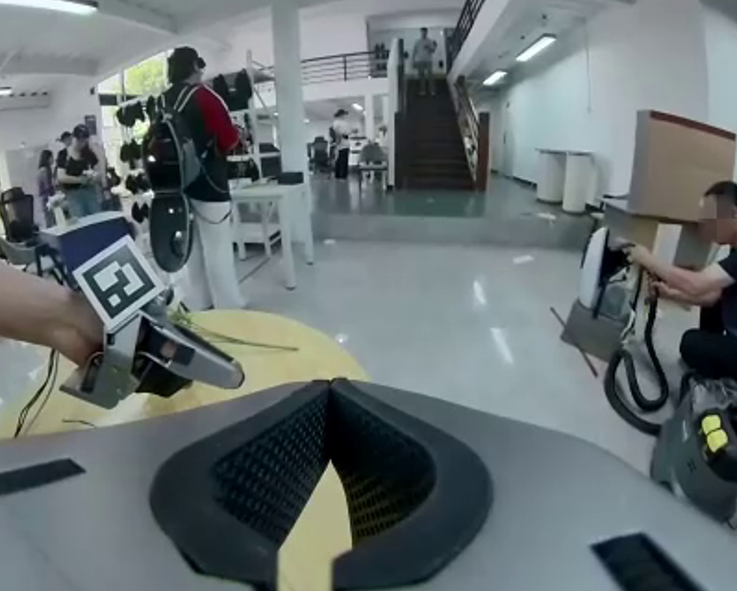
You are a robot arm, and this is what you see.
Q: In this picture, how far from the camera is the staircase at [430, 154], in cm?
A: about 430.1 centimetres
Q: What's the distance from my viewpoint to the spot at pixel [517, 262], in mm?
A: about 2533 millimetres
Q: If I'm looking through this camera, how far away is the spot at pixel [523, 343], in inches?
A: about 62.7 inches
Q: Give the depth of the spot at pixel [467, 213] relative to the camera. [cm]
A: about 303.8 centimetres
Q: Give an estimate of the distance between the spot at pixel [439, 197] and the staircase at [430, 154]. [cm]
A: about 108.0 centimetres
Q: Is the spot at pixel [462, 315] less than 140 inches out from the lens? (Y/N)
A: Y
